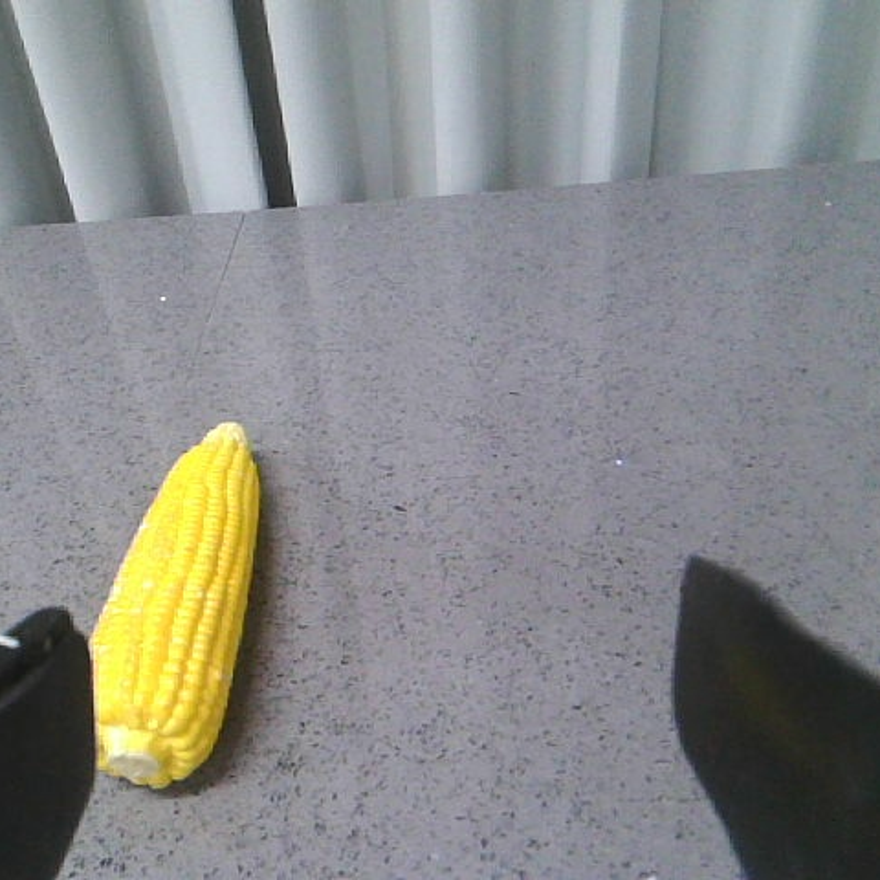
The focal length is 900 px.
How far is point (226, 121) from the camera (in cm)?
68.2
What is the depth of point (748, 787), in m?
0.10
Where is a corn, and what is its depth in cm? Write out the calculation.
Location: (167, 631)
Endpoints: (112, 588), (242, 615)
Span in the image = sqrt((242 - 112)^2 + (615 - 588)^2) = 133 px
Actual span ≈ 4.7 cm
Depth = focal length * actual span / span in the image = 900 * 4.7 / 133 = 31.8 cm
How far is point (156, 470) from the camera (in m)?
0.46
